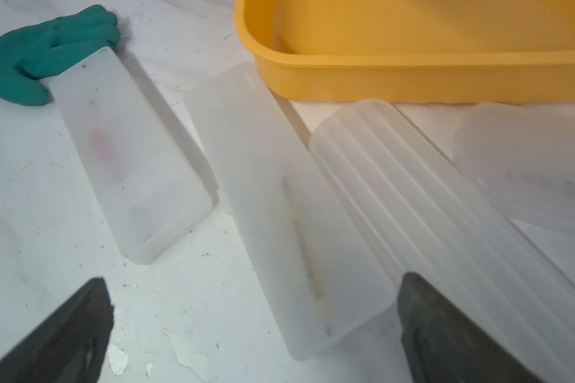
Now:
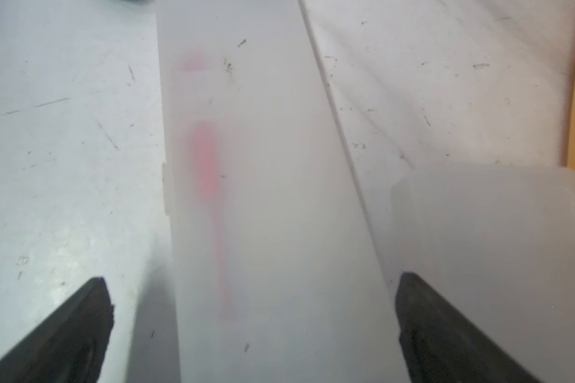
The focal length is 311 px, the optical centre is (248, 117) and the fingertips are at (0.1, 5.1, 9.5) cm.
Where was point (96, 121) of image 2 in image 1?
[50, 161]
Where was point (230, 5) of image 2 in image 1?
[92, 78]
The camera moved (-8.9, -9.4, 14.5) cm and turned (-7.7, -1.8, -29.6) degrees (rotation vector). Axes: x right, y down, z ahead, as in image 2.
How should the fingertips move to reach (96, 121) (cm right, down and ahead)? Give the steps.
Match in image 1: (50, 161)
Lens distortion: small
Corrected for the turn = (50, 161) rotated by (7.7, 1.8, 29.6) degrees = (75, 20)
Shift in y = 20 - 121 = -101 px
Pixels from centre = 20 - 117 = -97 px
Depth = (focal length * move down - pixels from centre * move ahead) / shift = (311 * (-9.4) - (-97) * 14.5) / (-101) = (-2923.4 - (-1406.5)) / (-101) = -1516.9 / (-101) = 15.0 cm
Right of the camera = (x - centre x) * depth / focal length = (96 - 248) * 15.0 / 311 = -7.3 cm
Down from the camera = (y - centre y) * depth / focal length = (121 - 117) * 15.0 / 311 = 0.2 cm
From the fingertips = (right, down, depth) - fingertips = (-7.3, 0.2, 15.0) - (0.1, 5.1, 9.5) = (-7.4, -4.9, 5.5) cm
Would the fingertips close on that exact spot? no
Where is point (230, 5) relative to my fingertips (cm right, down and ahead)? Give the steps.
Match in image 1: (92, 78)
Lens distortion: small
Corrected for the turn = (92, 78) rotated by (7.7, 1.8, 29.6) degrees = (149, -35)
Shift in x = 149 - 230 = -81 px
Pixels from centre = 149 - 248 = -99 px
Depth = (focal length * move right - pixels from centre * move ahead) / shift = (311 * (-8.9) - (-99) * 14.5) / (-81) = (-2767.9 - (-1435.5)) / (-81) = -1332.4 / (-81) = 16.4 cm
Right of the camera ~ -1.0 cm
Down from the camera ~ -5.5 cm
From the fingertips = (right, down, depth) - fingertips = (-1.0, -5.5, 16.4) - (0.1, 5.1, 9.5) = (-1.1, -10.6, 6.9) cm
Would the fingertips close on that exact spot? no
